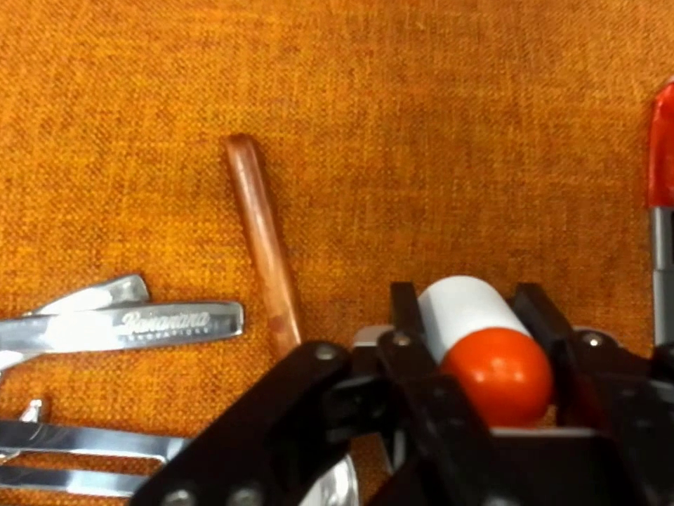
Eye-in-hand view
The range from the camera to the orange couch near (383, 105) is 20 cm.
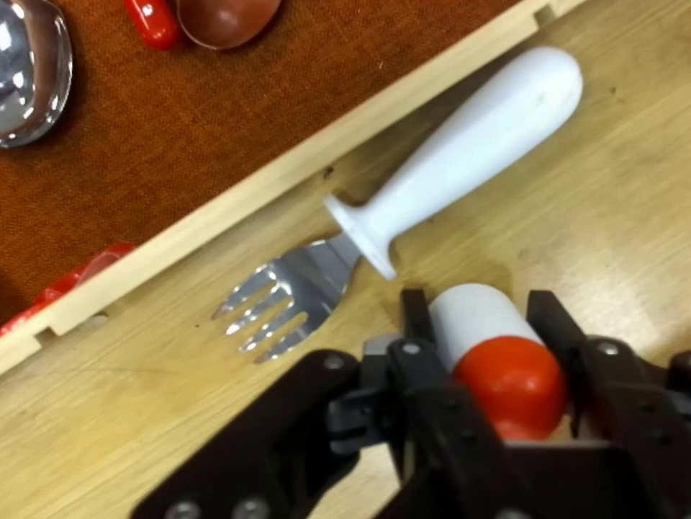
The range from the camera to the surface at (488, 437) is 9 cm.
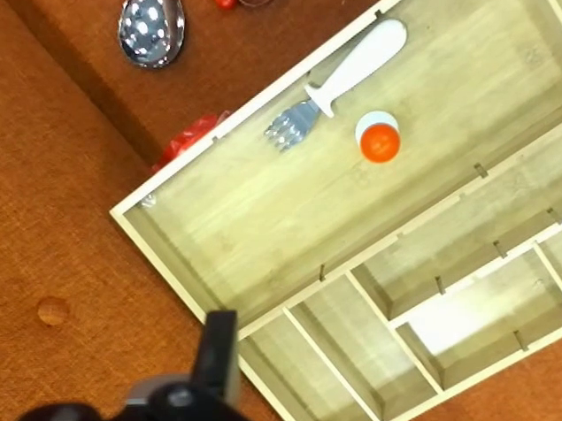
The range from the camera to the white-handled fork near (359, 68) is 50 cm.
